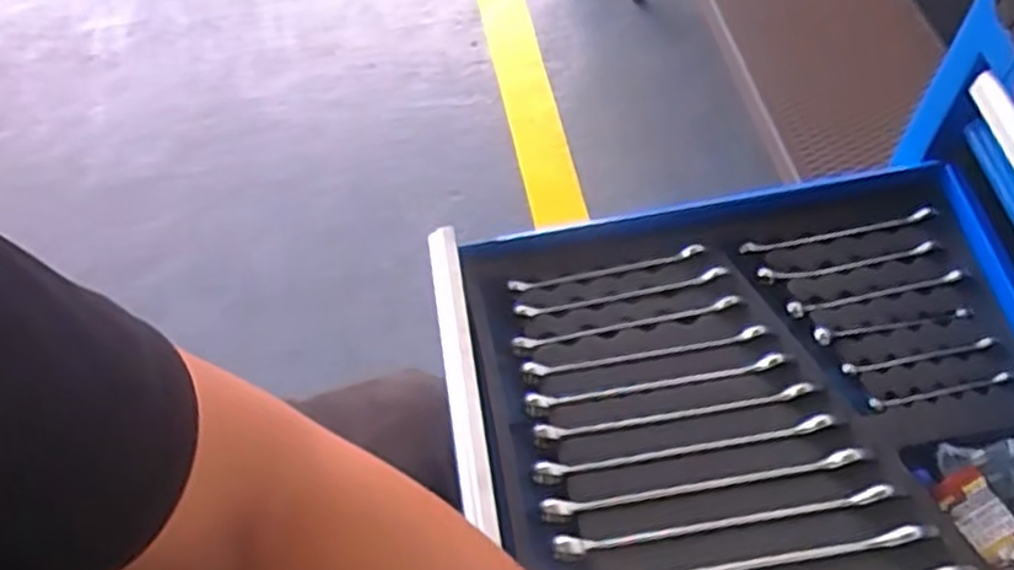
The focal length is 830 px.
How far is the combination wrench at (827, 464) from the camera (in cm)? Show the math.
Opposite edges: (541, 513), (867, 457)
True span across the line of sight ≈ 22.0 cm
Span in pixels = sqrt((867 - 541)^2 + (513 - 457)^2) = 331 px
Depth = focal length * true span / span in pixels = 830 * 22.0 / 331 = 55.2 cm
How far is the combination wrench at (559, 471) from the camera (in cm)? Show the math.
Opposite edges: (532, 475), (838, 424)
True span across the line of sight ≈ 21.1 cm
Span in pixels = sqrt((838 - 532)^2 + (475 - 424)^2) = 310 px
Depth = focal length * true span / span in pixels = 830 * 21.1 / 310 = 56.5 cm
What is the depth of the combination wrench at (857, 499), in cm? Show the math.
Opposite edges: (552, 549), (893, 495)
True span across the line of sight ≈ 22.3 cm
Span in pixels = sqrt((893 - 552)^2 + (549 - 495)^2) = 345 px
Depth = focal length * true span / span in pixels = 830 * 22.3 / 345 = 53.6 cm
